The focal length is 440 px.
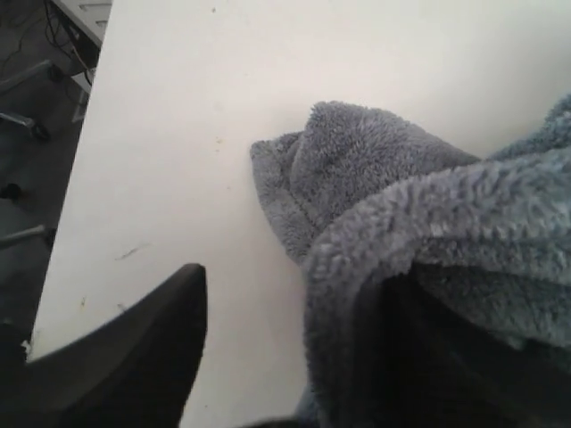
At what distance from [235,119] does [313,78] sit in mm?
60

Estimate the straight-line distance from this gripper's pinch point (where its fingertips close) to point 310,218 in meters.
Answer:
0.079

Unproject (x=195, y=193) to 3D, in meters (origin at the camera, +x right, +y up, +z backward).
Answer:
(-0.056, 0.002, -0.279)

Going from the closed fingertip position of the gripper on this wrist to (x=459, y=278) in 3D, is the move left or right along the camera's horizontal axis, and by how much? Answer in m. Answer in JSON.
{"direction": "right", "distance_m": 0.045}

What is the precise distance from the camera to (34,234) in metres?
1.380

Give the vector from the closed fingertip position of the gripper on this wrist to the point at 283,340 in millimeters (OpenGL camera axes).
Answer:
(-2, -34, -85)

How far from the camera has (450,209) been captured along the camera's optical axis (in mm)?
101

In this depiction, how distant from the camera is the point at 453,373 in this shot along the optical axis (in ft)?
0.224

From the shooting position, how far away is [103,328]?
82 millimetres

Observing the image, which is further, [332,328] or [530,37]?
[530,37]

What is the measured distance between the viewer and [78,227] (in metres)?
0.301

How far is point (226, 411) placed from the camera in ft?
0.648

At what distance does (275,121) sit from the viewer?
0.288m

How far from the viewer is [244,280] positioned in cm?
23.1

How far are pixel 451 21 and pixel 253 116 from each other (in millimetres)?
140

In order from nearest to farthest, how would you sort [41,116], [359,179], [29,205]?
1. [359,179]
2. [29,205]
3. [41,116]

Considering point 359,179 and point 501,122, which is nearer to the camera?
point 359,179

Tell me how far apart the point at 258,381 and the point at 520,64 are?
0.215m

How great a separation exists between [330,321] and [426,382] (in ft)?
0.102

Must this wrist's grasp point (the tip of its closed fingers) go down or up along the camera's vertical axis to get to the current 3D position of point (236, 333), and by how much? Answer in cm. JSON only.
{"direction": "down", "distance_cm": 3.4}

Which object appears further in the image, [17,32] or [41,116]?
[17,32]

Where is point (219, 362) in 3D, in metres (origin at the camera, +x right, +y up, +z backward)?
(-0.031, -0.080, -0.211)

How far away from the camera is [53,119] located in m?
1.933

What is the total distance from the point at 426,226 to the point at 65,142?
6.393 ft

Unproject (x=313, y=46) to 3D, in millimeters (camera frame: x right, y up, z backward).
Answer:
(21, 107, -316)

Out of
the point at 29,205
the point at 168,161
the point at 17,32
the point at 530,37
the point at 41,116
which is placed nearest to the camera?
the point at 530,37

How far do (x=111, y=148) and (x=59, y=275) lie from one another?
4.05 inches
